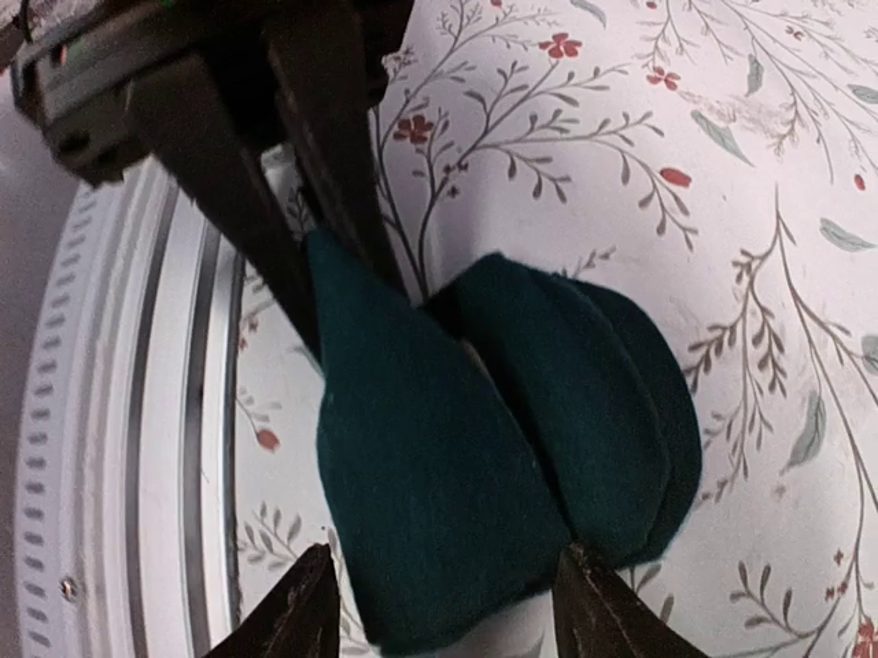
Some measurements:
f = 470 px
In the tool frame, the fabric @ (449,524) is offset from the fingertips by 0.0 cm right, 1.9 cm up and 0.4 cm back.
